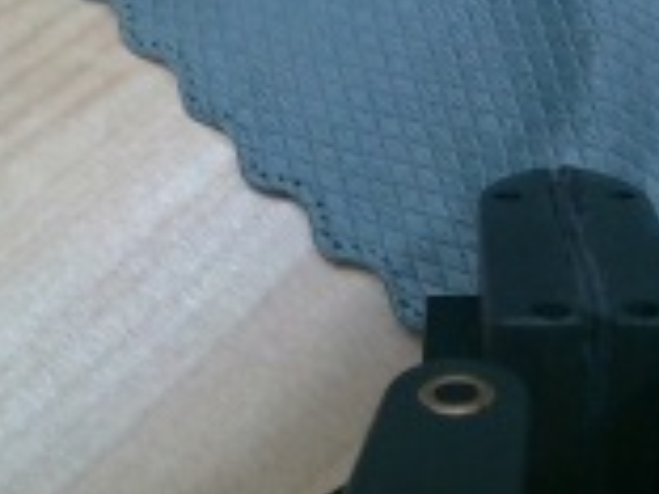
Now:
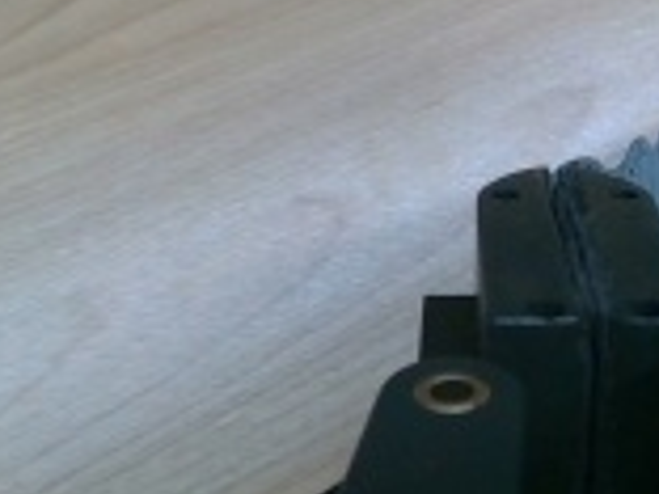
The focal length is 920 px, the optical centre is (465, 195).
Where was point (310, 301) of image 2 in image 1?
out of view
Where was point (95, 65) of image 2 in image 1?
out of view
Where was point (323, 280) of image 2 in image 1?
out of view
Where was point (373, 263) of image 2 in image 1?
out of view
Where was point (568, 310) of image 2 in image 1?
on the gripper
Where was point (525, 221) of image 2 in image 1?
on the gripper
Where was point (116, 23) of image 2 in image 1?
out of view
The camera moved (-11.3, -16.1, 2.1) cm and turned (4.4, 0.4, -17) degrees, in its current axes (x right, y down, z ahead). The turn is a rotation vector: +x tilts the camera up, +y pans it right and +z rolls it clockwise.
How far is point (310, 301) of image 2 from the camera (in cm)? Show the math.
In image 1: out of view, so can't triangulate
Estimated depth ~ 14.9 cm
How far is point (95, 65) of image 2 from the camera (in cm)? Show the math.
In image 1: out of view, so can't triangulate
Estimated depth ~ 16.2 cm
